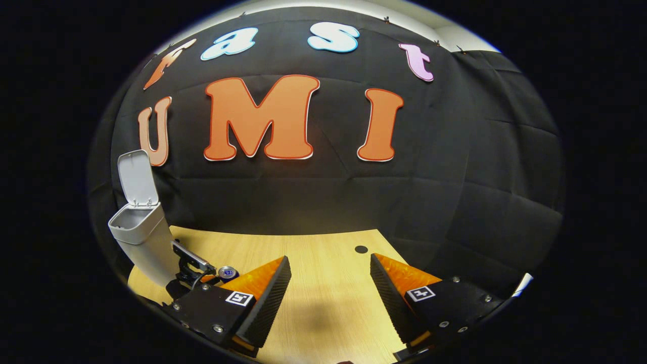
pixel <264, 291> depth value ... 0.08 meters
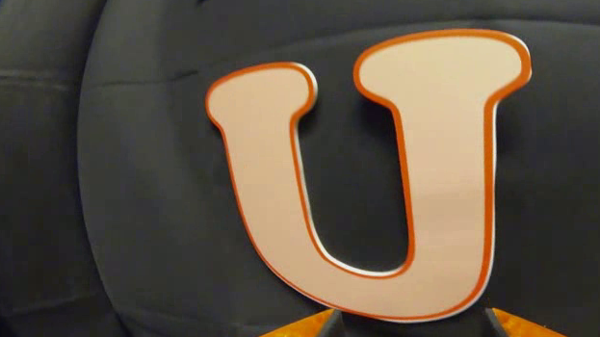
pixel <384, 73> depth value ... 0.23 meters
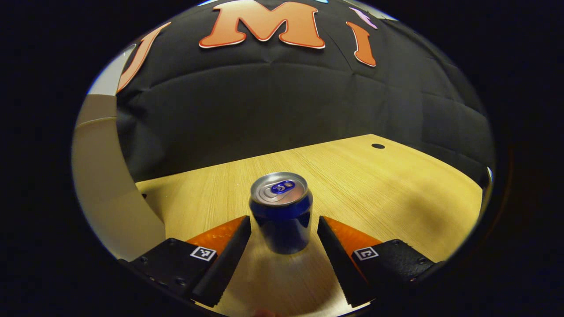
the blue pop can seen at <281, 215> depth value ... 0.11 meters
